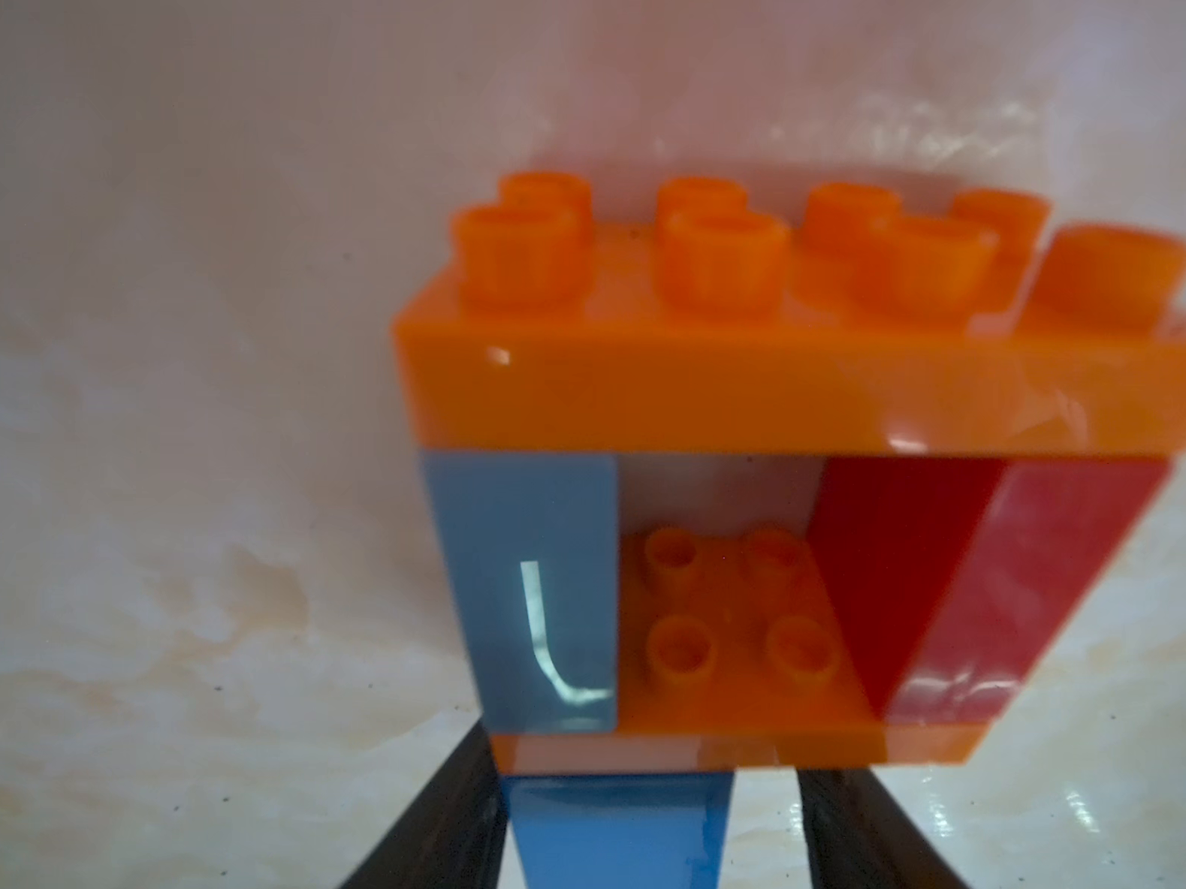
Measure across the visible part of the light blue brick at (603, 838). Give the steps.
Real size ≈ 3.5 cm
Opposite edges: (516, 840), (724, 836)
Size in the image = √((724 - 516)² + (840 - 836)²) = 208 px
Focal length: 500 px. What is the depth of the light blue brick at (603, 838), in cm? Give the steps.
Depth = focal length · real size / size in the image = 500 · 3.5 / 208 = 8.4 cm
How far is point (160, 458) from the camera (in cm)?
7.7
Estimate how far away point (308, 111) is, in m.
0.055
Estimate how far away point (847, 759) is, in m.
0.068
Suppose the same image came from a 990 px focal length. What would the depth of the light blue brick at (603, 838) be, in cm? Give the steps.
Depth = focal length · real size / size in the image = 990 · 3.5 / 208 = 16.7 cm
